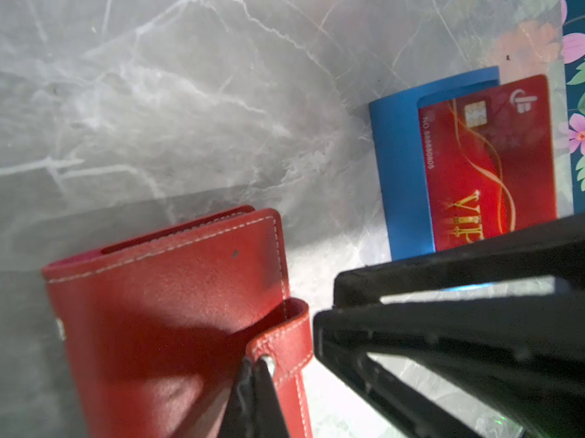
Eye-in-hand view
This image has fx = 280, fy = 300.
Q: How far is the red credit card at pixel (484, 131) from where the picture was taken in inches? Round it.
A: The depth is 6 in.
Q: hand lined up w/ the red card holder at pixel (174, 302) to within 1 in?
A: no
Q: To aim straight at the red credit card, how far up or down in the end effector's frame should the gripper travel in inches? Round it.
A: You need 2 in up.
Q: Which way should I jog the tool to line it up with the red credit card, left or right?
A: Right, judging by the image.
